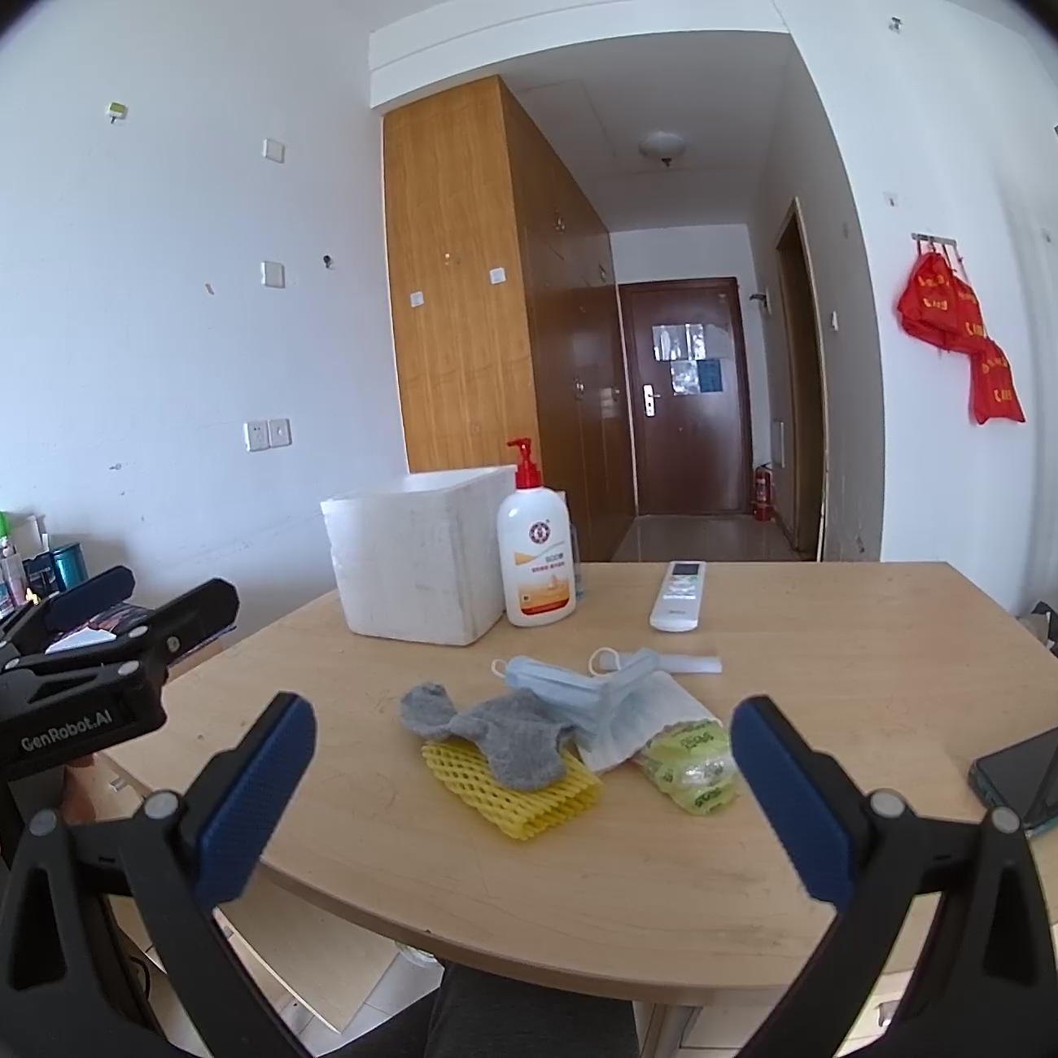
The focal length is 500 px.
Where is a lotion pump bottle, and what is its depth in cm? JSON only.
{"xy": [535, 561], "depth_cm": 51.7}
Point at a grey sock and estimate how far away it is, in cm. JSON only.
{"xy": [513, 729], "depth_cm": 29.7}
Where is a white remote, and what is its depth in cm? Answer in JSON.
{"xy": [676, 596], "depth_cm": 52.0}
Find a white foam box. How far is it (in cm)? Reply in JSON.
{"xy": [415, 553], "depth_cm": 49.1}
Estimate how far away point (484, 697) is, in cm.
41.0
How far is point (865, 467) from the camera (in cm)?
155.2
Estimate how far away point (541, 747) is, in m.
0.285
